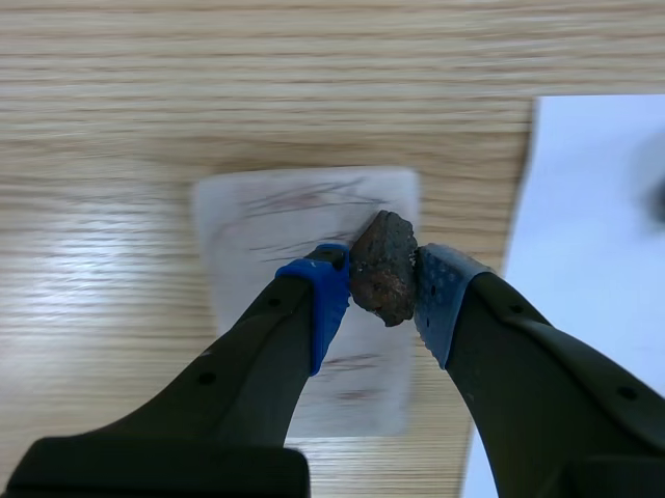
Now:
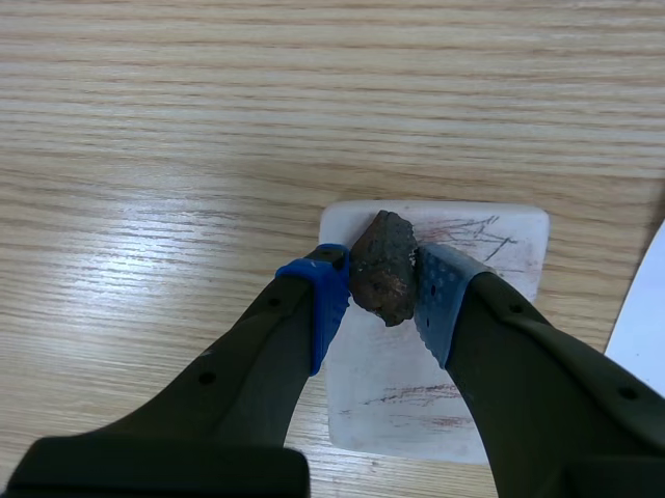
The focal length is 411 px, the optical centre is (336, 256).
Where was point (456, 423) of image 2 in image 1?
[362, 396]
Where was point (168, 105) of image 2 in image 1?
[12, 81]
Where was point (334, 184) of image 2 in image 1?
[205, 158]
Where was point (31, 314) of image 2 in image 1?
out of view
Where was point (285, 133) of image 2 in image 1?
[145, 107]
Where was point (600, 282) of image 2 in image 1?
[481, 240]
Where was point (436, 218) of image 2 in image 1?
[306, 184]
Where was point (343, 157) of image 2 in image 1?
[210, 129]
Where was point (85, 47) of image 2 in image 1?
out of view
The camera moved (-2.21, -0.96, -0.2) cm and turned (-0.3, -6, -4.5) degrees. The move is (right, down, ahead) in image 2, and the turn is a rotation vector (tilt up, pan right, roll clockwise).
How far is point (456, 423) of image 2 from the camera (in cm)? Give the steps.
Match in image 1: (362, 396)
Lens distortion: small
With the camera's turn undone = (362, 396) rotated by (0.3, 6, 4.5) degrees = (394, 398)
Shift in x = 394 - 456 = -62 px
Pixels from centre = 394 - 336 = 58 px
Depth = (focal length * move right - pixels from centre * move ahead) / shift = (411 * (-2.21) - 58 * (-0.2)) / (-62) = (-908.31 - (-11.6)) / (-62) = -896.71 / (-62) = 14.5 cm
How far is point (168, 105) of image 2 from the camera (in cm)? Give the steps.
Match in image 1: (12, 81)
Lens distortion: small
With the camera's turn undone = (12, 81) rotated by (0.3, 6, 4.5) degrees = (89, 69)
Shift in x = 89 - 168 = -79 px
Pixels from centre = 89 - 336 = -247 px
Depth = (focal length * move right - pixels from centre * move ahead) / shift = (411 * (-2.21) - (-247) * (-0.2)) / (-79) = (-908.31 - 49.4) / (-79) = -957.71 / (-79) = 12.1 cm
